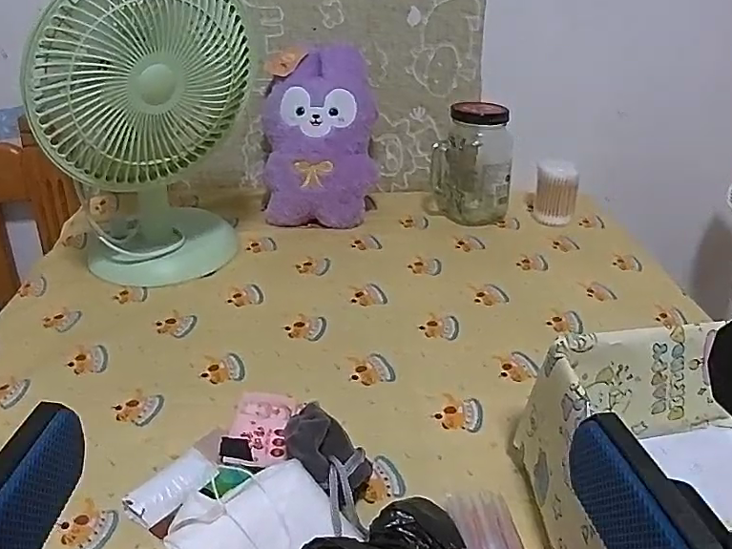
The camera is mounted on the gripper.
> Tell me how wide the purple plush bunny is. In millimeters, please. Answer in JSON.
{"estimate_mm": 124}
> The purple plush bunny — real length (millimeters)? Answer in JSON.
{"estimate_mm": 225}
> I want to know how far the purple plush bunny near (320, 108) is from the green desk fan near (135, 73). In millimeters, please. Answer in JSON.
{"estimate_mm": 277}
